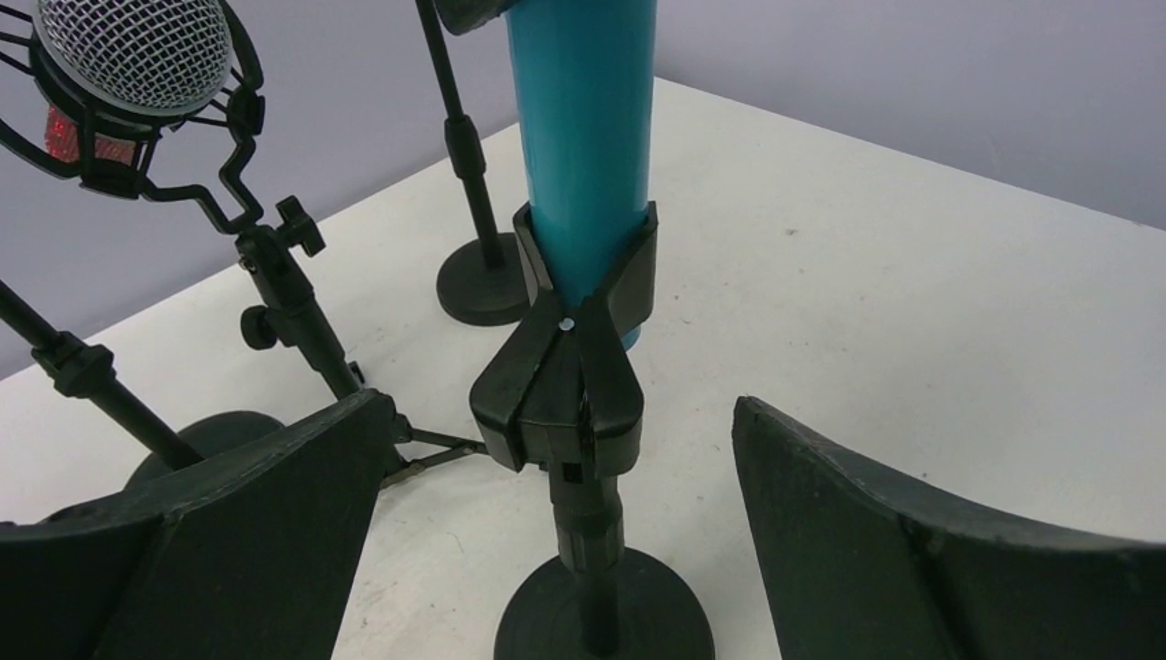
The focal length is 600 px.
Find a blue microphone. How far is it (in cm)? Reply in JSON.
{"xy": [580, 40], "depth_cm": 11.9}
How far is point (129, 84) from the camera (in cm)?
18.5
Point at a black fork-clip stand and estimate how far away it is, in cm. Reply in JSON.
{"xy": [605, 605], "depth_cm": 25.5}
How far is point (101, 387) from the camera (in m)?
0.301
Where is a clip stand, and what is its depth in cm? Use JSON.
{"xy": [479, 275], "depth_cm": 50.6}
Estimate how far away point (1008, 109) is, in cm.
55.0
